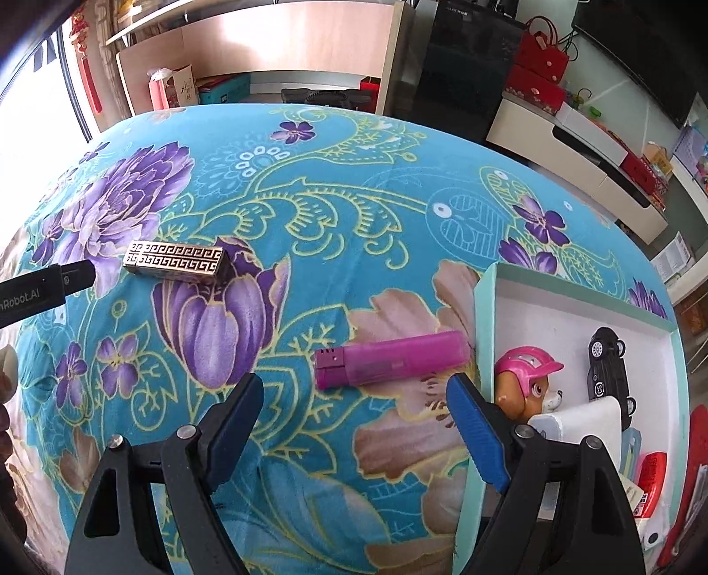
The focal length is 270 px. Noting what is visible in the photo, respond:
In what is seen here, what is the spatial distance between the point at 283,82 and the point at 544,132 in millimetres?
1395

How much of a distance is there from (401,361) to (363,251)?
2.99 inches

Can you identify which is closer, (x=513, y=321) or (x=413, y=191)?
(x=513, y=321)

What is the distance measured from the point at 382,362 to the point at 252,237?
0.383 ft

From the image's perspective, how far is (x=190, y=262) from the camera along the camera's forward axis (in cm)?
14.0

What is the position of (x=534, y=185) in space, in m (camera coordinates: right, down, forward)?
(0.195, -0.128, 0.223)

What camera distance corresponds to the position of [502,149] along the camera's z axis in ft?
3.326

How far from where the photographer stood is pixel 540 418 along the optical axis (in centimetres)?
8.7

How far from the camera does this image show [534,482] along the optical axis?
0.047 meters

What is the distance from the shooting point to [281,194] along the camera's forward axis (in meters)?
0.184

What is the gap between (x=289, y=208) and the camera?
0.588 ft

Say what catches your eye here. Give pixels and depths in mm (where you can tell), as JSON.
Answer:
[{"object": "translucent magenta plastic lighter", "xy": [392, 361], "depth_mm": 125}, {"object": "white rounded block", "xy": [584, 423]}, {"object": "small black toy car", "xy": [609, 367]}]

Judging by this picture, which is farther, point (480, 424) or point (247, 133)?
point (247, 133)

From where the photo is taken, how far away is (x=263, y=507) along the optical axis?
9.6 centimetres

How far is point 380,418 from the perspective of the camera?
0.406 ft

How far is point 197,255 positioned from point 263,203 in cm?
6.4

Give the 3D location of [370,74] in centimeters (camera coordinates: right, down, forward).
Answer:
(8.0, -106.2, 92.2)

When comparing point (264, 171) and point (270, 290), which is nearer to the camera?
point (270, 290)
